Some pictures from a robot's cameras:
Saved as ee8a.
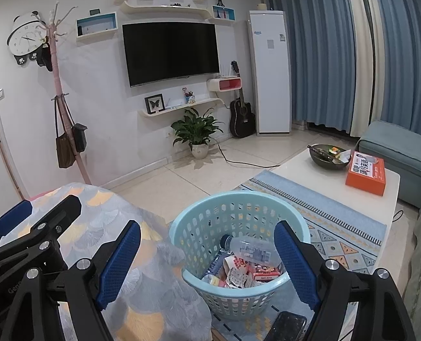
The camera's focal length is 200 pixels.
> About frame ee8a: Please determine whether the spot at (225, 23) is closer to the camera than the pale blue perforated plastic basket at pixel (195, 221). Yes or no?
No
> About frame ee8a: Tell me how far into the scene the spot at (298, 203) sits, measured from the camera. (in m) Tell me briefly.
Around 0.78 metres.
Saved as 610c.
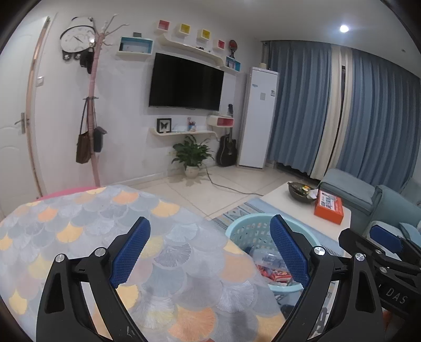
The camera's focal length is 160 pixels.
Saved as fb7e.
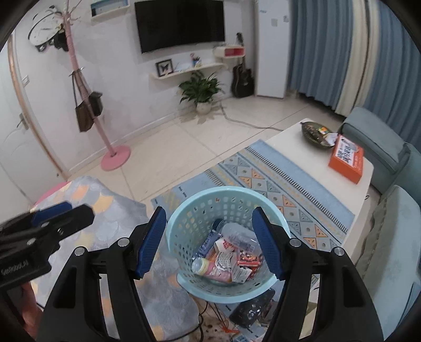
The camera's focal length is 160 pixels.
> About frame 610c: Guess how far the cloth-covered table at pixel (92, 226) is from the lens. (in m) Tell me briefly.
Depth: 0.22 metres.
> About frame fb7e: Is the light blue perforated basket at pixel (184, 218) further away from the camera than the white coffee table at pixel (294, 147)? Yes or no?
No
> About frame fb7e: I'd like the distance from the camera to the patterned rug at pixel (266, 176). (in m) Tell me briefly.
Depth: 0.74 metres.
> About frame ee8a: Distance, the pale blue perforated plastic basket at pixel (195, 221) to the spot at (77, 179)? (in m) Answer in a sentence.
My estimate is 1.66 metres.
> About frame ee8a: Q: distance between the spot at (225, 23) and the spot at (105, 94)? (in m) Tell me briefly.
Roughly 1.73 metres.
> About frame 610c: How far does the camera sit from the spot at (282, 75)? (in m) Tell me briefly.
Roughly 2.31 metres.
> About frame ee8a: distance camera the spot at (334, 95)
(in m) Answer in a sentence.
That's 2.08 metres.
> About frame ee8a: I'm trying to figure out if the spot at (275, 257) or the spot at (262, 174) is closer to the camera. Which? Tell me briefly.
Going with the spot at (275, 257).
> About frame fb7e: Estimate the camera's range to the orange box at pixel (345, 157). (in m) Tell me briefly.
Estimated at 0.69 metres.
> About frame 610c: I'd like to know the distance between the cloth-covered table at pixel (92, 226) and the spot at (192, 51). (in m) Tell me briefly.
Roughly 2.16 metres in a straight line.
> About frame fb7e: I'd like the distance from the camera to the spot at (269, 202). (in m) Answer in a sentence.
It's roughly 0.36 metres from the lens.
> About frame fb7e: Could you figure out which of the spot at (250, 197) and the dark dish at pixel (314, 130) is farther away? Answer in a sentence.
That would be the dark dish at pixel (314, 130).
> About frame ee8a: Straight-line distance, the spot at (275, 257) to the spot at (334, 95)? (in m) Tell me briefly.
Looks like 2.51 metres.
